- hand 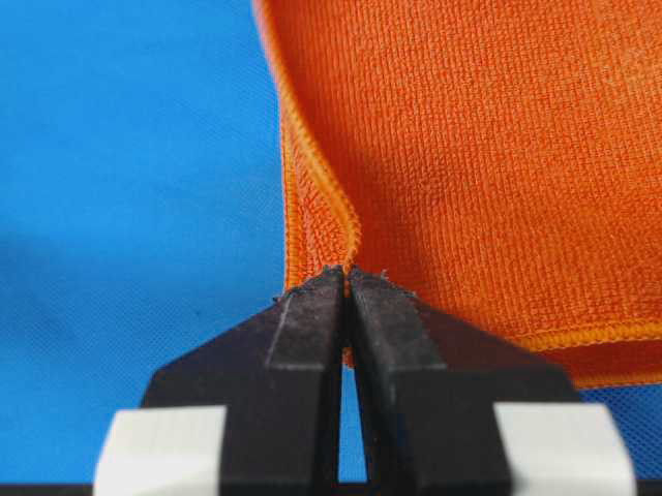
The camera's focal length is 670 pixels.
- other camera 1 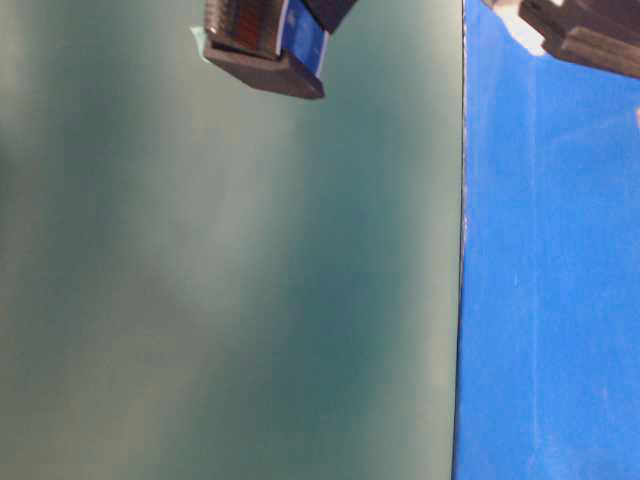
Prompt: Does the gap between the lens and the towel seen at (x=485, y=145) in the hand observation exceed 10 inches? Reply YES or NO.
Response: NO

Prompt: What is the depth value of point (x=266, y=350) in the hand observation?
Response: Around 3.8 inches

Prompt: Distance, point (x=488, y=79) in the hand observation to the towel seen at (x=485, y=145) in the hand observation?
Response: Around 0.9 inches

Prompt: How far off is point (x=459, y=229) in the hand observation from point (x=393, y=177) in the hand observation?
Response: Around 0.9 inches

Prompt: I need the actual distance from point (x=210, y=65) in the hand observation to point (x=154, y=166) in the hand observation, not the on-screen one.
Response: Around 1.7 inches

